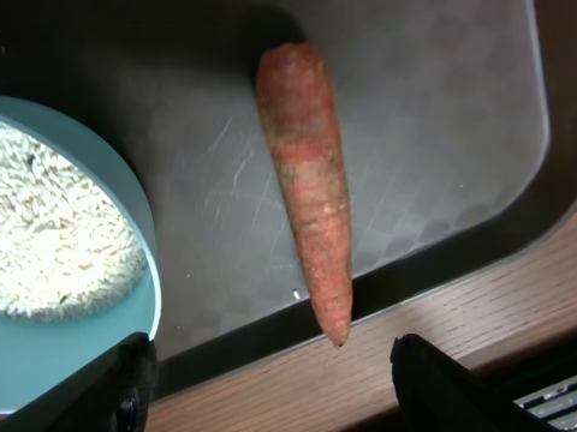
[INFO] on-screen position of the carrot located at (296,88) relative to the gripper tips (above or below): Above
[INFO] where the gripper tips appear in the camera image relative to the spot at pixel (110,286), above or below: Below
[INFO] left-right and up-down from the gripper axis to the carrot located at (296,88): Right by 8 mm / up by 55 mm
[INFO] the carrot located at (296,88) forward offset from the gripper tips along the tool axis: 53 mm
